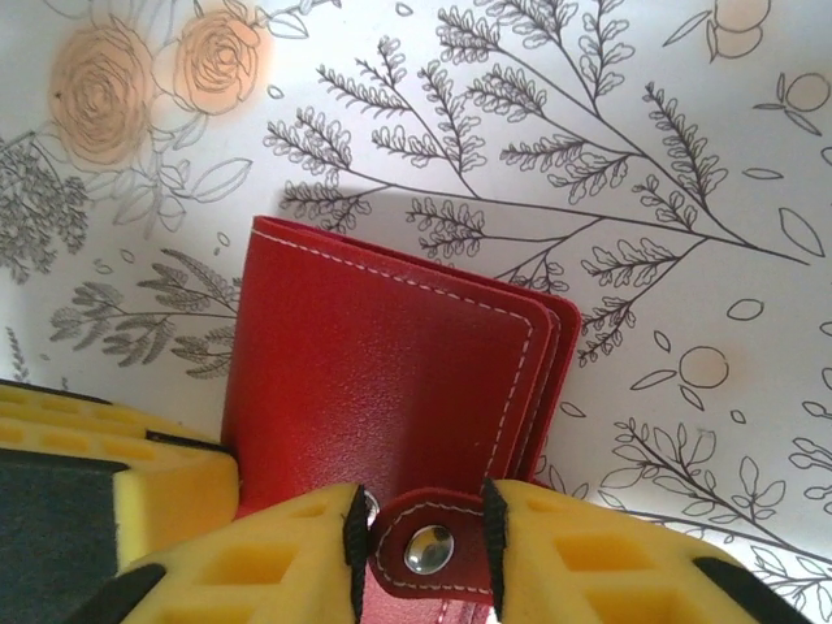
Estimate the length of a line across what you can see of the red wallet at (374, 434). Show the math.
Physical size ≈ 7.4 cm
Opposite edges: (228, 393), (530, 479)
Apparent size = √((530 − 228)² + (479 − 393)²) = 314 px
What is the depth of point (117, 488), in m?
0.090
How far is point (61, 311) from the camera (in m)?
0.158
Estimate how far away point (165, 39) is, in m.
0.137
